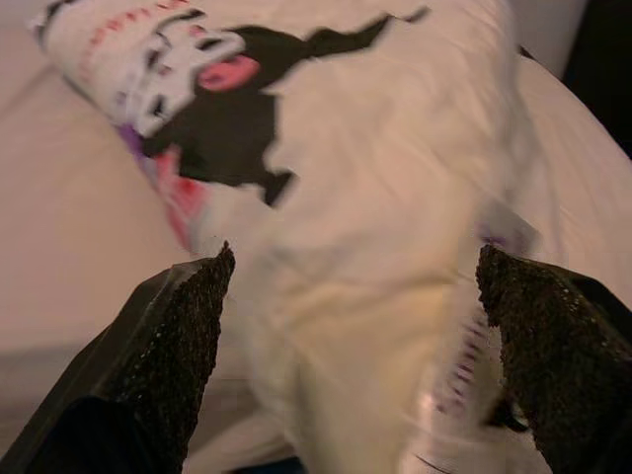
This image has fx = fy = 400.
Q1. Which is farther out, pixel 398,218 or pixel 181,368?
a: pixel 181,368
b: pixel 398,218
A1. b

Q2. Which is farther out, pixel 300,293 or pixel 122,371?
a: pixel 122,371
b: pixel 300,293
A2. b

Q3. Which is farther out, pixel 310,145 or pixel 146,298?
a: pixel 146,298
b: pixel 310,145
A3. b

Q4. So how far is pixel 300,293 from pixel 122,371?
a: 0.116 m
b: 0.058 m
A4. a

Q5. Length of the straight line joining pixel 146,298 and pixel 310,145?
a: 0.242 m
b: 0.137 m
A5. b

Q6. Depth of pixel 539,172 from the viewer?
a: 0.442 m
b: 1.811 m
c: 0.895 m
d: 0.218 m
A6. d

